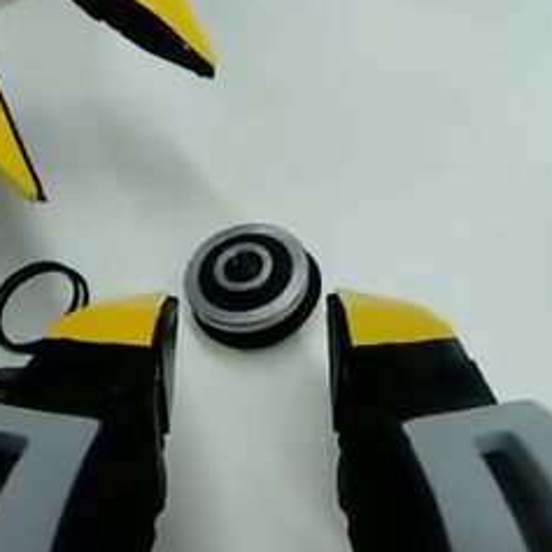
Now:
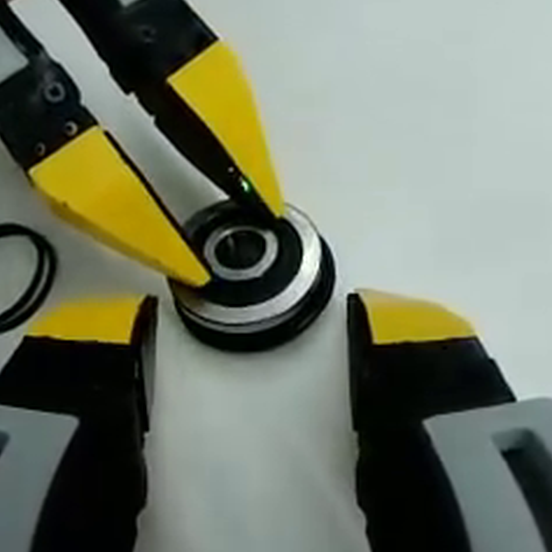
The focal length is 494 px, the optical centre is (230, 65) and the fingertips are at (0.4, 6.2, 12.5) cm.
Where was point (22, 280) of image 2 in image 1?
[61, 308]
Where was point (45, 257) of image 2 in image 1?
[79, 287]
